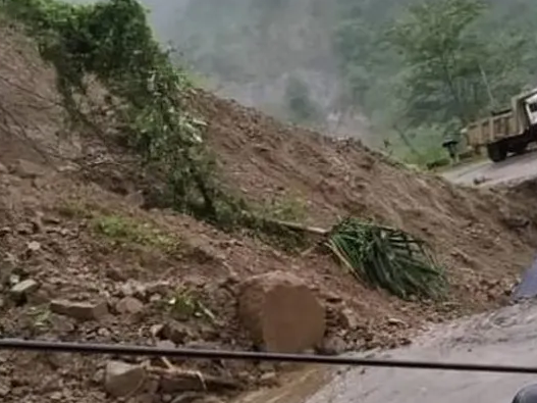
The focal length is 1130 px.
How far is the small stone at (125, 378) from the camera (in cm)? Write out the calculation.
Opposite edges: (103, 378), (147, 378)
True size: about 34.6 cm
Size in the image = 147 - 103 = 44 px
Distance = focal length * true size / size in the image = 1130 * 34.6 / 44 = 888.6 cm
